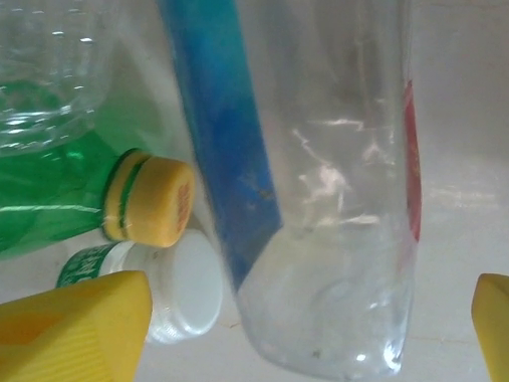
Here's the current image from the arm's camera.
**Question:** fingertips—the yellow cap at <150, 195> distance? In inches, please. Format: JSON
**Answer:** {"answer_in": 2.4}

